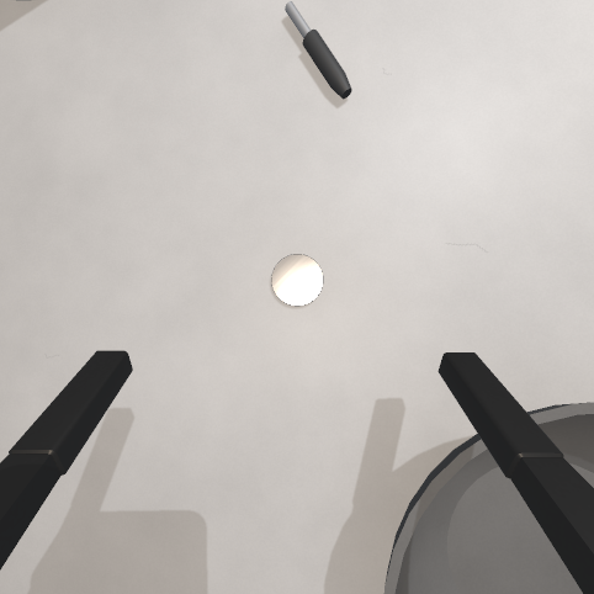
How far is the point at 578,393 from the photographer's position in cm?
12.2

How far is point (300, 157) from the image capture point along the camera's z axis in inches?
5.26

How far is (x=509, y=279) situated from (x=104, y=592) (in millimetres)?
213

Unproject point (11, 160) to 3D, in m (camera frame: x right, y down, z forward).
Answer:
(-0.136, -0.065, 0.143)

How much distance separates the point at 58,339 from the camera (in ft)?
0.45

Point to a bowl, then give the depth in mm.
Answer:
(498, 546), 117 mm

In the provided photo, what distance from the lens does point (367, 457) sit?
125mm

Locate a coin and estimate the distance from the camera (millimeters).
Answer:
(297, 280), 129 millimeters

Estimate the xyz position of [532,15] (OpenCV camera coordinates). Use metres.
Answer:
(0.093, -0.112, 0.130)

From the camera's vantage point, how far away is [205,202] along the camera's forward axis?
0.14 meters

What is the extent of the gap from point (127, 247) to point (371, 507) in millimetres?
150

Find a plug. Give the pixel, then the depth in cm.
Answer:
[321,54], 12.8 cm

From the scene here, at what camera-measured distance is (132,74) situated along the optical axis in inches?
5.54

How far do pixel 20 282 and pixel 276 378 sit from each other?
0.418 feet

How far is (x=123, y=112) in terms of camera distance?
140 mm

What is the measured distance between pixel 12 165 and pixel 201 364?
131 millimetres

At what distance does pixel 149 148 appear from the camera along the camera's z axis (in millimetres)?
138
